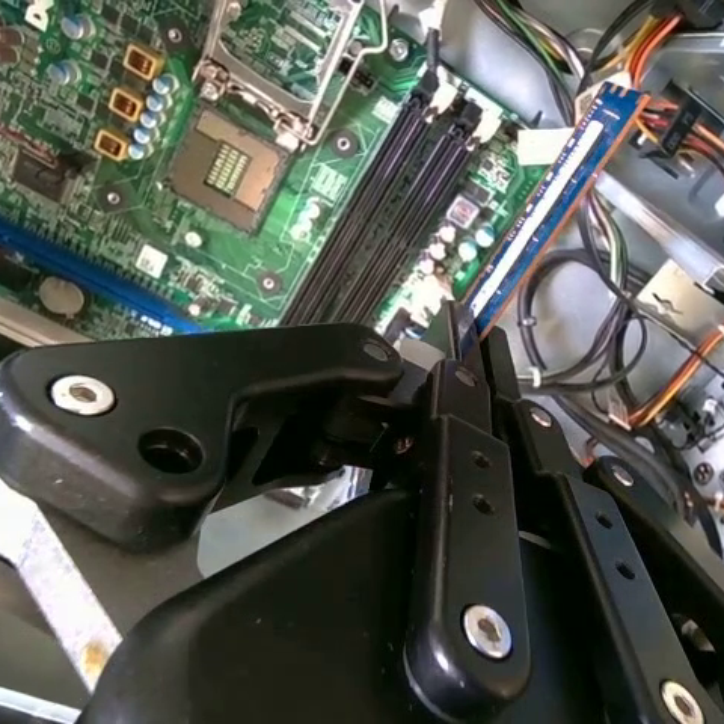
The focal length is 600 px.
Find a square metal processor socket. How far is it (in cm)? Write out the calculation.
Location: (228, 172)
Edges: (181, 145), (273, 195)
Span in the image = sqrt((273 - 181)^2 + (195 - 145)^2) = 105 px
Real span: about 4.2 cm
Depth = focal length * real span / span in the image = 600 * 4.2 / 105 = 24.0 cm
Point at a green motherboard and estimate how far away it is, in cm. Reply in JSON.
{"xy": [168, 187], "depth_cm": 26.2}
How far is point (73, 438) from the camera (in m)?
0.064
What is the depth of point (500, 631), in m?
0.064
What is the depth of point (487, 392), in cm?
12.0
